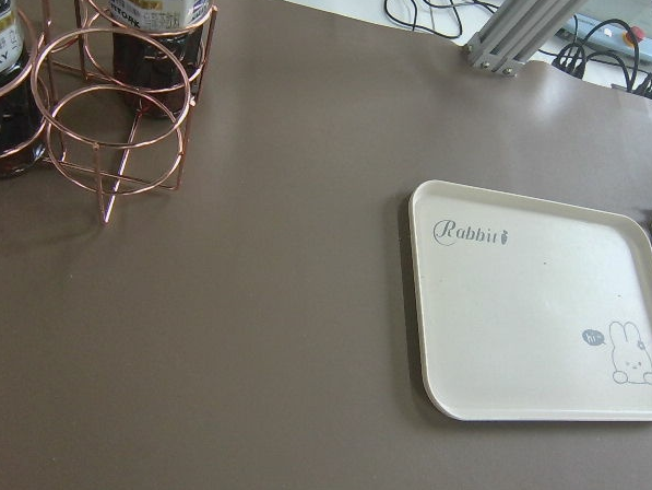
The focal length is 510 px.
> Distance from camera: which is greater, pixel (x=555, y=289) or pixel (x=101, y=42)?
pixel (x=555, y=289)
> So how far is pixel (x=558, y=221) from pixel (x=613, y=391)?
about 17.8 cm
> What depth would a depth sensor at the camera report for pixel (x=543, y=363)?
about 47.2 cm
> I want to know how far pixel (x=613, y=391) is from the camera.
about 48.9 cm
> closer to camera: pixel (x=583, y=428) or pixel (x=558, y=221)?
pixel (x=583, y=428)
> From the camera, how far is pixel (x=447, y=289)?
about 46.3 cm
